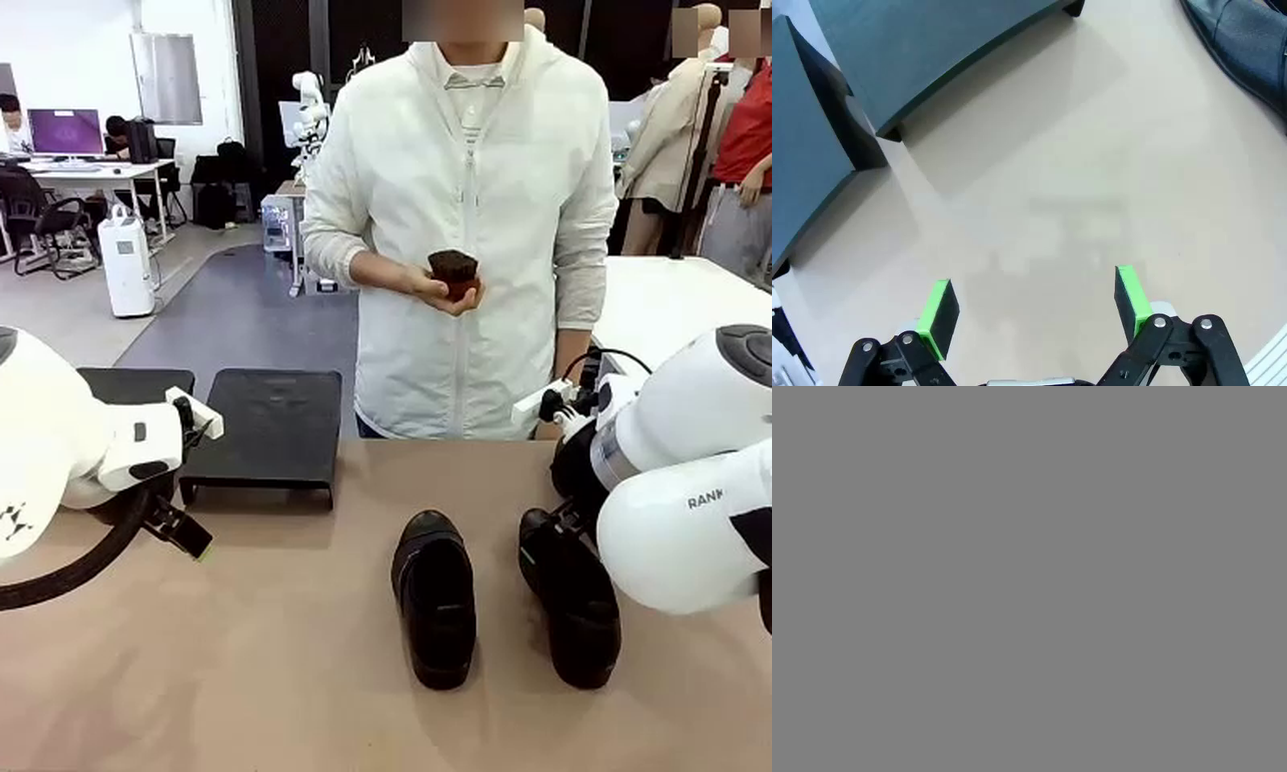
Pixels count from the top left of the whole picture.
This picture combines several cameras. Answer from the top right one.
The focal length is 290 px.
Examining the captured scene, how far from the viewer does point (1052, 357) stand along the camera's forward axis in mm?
233

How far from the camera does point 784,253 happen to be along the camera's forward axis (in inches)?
8.67

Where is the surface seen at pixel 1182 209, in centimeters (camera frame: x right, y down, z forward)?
(13.0, 1.0, 22.8)

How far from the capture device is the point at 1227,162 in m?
0.224

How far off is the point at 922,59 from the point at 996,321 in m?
0.233

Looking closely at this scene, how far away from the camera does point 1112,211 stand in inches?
9.36

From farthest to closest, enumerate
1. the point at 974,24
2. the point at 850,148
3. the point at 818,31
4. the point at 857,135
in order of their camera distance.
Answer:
the point at 818,31 > the point at 857,135 > the point at 850,148 > the point at 974,24

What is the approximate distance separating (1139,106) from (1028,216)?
0.458 feet

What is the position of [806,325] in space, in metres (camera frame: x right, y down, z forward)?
(-0.304, 0.172, 0.281)

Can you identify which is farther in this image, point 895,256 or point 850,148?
point 895,256

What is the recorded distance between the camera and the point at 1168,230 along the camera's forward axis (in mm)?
228

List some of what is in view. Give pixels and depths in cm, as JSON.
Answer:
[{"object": "stand", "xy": [804, 161], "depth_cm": 20.9}]

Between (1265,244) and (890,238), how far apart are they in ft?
1.210

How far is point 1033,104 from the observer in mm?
257

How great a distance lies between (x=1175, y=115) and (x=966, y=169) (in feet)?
0.651

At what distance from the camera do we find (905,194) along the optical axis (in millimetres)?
269

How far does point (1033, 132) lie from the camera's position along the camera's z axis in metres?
0.255

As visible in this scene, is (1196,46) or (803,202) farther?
(1196,46)
